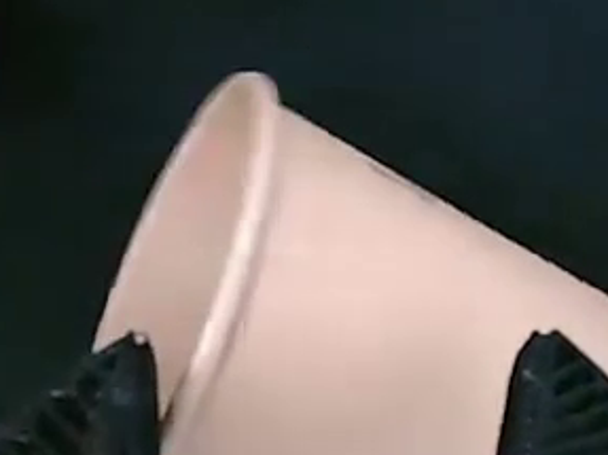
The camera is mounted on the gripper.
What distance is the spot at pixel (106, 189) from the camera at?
19 cm

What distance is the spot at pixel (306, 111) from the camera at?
20 cm

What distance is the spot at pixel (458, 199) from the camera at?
20 cm

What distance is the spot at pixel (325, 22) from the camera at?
20 cm

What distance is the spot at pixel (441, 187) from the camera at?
20 cm

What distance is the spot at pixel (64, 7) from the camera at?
19 cm

